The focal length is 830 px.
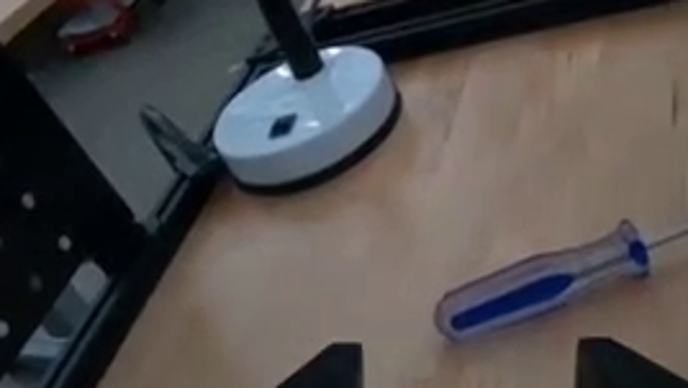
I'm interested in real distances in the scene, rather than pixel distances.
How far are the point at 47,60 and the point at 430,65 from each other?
3.332 meters

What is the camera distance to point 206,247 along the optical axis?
1.712ft

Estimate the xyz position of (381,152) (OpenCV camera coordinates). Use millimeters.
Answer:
(24, -25, 521)

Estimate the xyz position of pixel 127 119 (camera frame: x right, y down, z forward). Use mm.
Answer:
(-700, -239, 2753)

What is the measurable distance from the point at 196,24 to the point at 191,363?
290.6 cm

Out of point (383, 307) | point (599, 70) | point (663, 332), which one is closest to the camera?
point (663, 332)

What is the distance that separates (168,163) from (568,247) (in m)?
0.300

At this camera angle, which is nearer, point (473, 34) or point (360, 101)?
point (360, 101)

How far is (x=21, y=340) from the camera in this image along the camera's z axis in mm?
444

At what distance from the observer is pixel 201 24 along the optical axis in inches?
125.46

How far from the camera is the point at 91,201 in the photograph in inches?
19.79

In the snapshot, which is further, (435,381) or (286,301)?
(286,301)

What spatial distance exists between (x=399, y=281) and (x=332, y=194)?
0.342 ft

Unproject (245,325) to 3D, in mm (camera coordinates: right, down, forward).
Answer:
(-52, 70, 446)

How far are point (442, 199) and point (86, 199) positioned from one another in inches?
8.30

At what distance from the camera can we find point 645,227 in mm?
378

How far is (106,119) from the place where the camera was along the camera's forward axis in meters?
2.826

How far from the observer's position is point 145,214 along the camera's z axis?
54.9 cm

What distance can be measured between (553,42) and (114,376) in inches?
13.36

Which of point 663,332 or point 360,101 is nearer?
point 663,332

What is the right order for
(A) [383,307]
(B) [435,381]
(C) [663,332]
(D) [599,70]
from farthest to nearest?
(D) [599,70], (A) [383,307], (B) [435,381], (C) [663,332]

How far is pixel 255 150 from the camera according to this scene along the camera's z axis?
20.72 inches

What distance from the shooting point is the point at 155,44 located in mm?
3218
